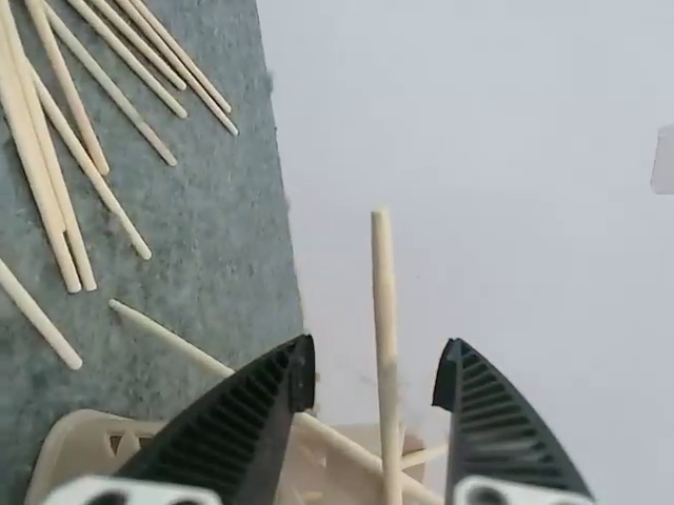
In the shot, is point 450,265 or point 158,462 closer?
point 158,462

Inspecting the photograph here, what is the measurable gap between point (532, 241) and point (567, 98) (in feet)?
0.37

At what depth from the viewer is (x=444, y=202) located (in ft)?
1.32

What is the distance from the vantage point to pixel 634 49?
13.52 inches

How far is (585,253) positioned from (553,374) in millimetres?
109

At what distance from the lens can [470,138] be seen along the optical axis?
1.276 ft

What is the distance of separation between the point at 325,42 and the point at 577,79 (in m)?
0.20

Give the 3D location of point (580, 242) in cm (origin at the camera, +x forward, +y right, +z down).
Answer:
(38.3, 19.8, -0.6)

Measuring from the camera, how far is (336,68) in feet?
1.32

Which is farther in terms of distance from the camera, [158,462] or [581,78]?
[581,78]

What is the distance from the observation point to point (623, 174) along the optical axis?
0.36m

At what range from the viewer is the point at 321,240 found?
1.436 feet

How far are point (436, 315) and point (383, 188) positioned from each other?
0.12 m

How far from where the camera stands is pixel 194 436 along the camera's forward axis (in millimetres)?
87

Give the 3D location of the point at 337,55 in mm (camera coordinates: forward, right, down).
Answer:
(401, 4, -163)

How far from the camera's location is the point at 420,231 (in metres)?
0.41

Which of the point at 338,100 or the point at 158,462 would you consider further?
the point at 338,100

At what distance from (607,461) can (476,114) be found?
1.050 ft

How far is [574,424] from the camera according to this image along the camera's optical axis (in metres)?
0.42

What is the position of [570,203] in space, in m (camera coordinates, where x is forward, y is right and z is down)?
(0.377, 0.187, -0.036)

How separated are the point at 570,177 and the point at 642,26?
113 millimetres
